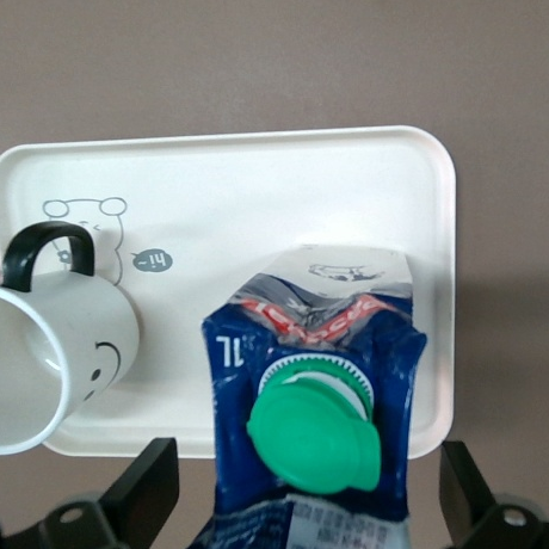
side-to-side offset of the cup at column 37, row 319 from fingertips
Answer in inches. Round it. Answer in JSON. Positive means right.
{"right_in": -6}
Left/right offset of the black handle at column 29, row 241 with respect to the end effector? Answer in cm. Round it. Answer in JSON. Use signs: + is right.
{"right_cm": -16}
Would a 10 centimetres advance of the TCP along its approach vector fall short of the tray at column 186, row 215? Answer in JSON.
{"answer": true}
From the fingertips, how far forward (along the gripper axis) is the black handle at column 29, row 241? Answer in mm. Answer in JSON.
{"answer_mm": 102}
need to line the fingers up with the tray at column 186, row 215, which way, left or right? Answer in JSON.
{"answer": "left"}
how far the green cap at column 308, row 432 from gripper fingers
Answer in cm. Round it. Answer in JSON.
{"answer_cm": 6}
